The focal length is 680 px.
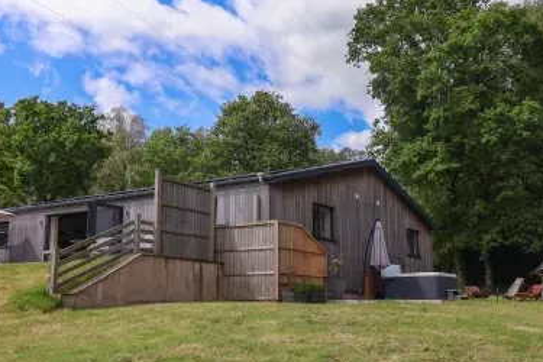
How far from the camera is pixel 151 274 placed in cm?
1666

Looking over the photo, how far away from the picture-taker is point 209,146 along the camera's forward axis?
48164mm

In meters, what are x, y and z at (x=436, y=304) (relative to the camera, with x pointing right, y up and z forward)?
(4.36, -3.27, 17.88)

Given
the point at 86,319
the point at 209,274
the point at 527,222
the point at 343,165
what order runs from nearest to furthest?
the point at 86,319 < the point at 209,274 < the point at 343,165 < the point at 527,222

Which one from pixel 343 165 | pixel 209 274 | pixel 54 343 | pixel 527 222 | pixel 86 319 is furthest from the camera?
pixel 527 222

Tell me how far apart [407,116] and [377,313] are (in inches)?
888

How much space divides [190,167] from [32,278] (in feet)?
104

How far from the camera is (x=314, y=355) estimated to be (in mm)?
9704

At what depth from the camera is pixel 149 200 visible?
76.3 feet

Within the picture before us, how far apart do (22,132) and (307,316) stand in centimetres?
3532

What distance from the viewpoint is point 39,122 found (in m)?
44.2

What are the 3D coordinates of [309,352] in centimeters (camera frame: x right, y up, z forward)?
(55, -250, 989)

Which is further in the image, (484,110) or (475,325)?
(484,110)

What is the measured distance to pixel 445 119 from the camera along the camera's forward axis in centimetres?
3334

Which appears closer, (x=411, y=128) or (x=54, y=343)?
(x=54, y=343)

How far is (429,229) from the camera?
2961cm

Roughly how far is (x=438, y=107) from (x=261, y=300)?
1837 centimetres

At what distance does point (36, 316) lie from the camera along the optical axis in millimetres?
14048

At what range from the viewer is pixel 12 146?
44466 mm

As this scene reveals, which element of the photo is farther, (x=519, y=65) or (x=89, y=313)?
(x=519, y=65)

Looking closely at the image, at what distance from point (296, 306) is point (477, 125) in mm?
19960

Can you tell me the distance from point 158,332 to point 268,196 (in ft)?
29.9

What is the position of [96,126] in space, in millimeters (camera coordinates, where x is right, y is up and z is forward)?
(-11808, 3662, 46289)
